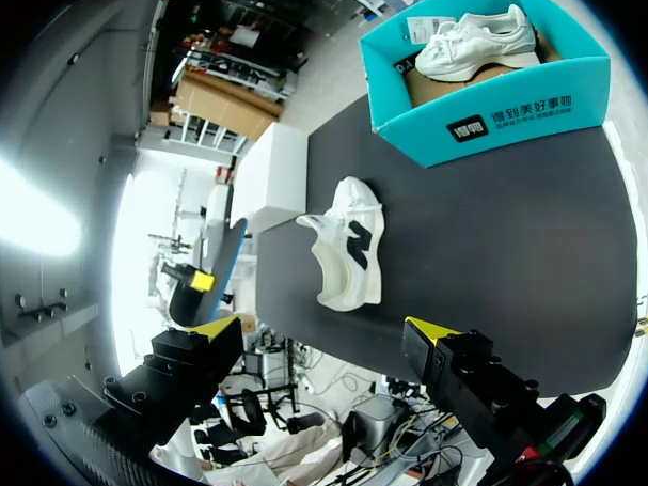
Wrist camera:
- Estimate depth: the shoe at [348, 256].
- approximately 0.42 m
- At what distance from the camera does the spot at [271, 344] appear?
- approximately 2.11 m
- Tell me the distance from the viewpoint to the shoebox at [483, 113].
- approximately 0.21 m
